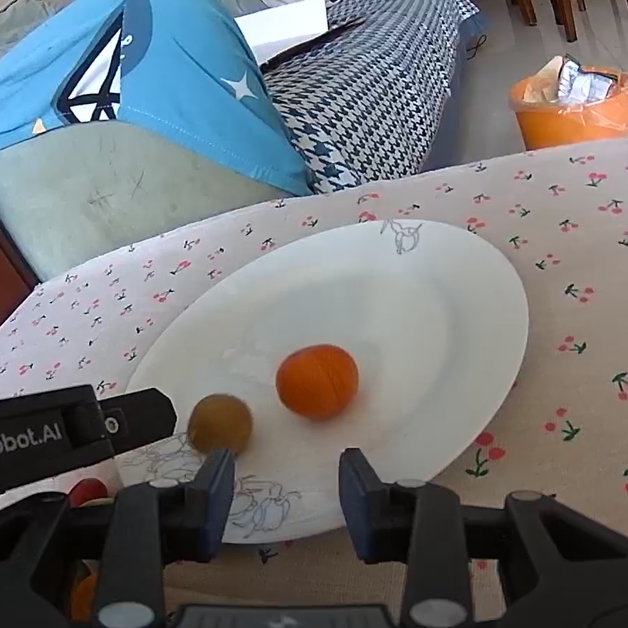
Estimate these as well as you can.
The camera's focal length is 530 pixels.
Filling the blank in 'the orange at 317,379 is to the ___ of the red fruit at 88,485', which word makes it false, left or right?
(A) left
(B) right
Answer:
A
Which way in the image would the orange at 317,379 need to slide to cover the red fruit at 88,485, right or left?
(A) left
(B) right
Answer:
A
A person stands in front of the camera, facing it. Which of their hands, left or right, is farther from the blue garment at 147,51?
(A) left
(B) right
Answer:
A
